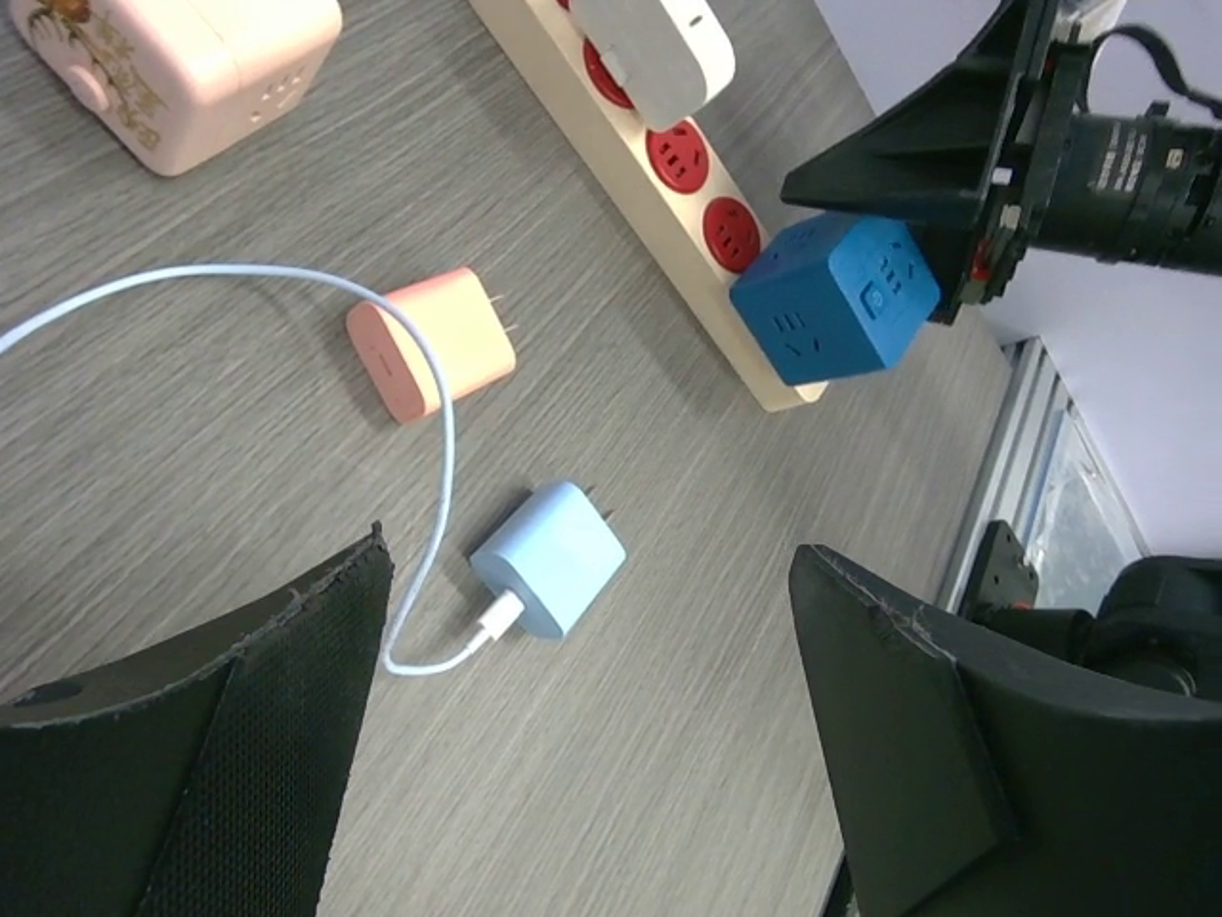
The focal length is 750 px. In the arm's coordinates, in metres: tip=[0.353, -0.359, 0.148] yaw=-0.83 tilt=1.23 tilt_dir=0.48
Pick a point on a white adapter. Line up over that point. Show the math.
White adapter: at (663, 48)
Spot straight below the gripper: (363, 599)
Error right in the picture ≈ 0.073 m
Error up in the picture ≈ 0.209 m
Picture right, in the arm's axes = (cos(yaw), sin(yaw)) = (cos(-0.83), sin(-0.83)) = (0.675, -0.738)
Picture up, in the arm's axes = (-sin(yaw), cos(yaw)) = (0.738, 0.675)
Move = error right × picture right + error up × picture up = 0.073 × (0.675, -0.738) + 0.209 × (0.738, 0.675) = (0.204, 0.087) m
Target = tip + move = (0.353, -0.359) + (0.204, 0.087) = (0.557, -0.272) m
Distance to move = √(0.204² + 0.087²) = 0.222 m
Lined up already (within 0.02 m)? 0.222 ≥ 0.02, so no
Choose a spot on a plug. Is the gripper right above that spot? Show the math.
Plug: at (554, 554)
Spot straight below the gripper: (363, 599)
Error right in the picture ≈ 0.059 m
Error up in the picture ≈ 0.017 m
Picture right, in the arm's axes = (cos(yaw), sin(yaw)) = (cos(-0.83), sin(-0.83)) = (0.675, -0.738)
Picture up, in the arm's axes = (-sin(yaw), cos(yaw)) = (0.738, 0.675)
Move = error right × picture right + error up × picture up = 0.059 × (0.675, -0.738) + 0.017 × (0.738, 0.675) = (0.052, -0.032) m
Target = tip + move = (0.353, -0.359) + (0.052, -0.032) = (0.405, -0.391) m
Distance to move = √(0.052² + (-0.032)²) = 0.061 m
Lined up (within 0.02 m)? 0.061 ≥ 0.02, so no
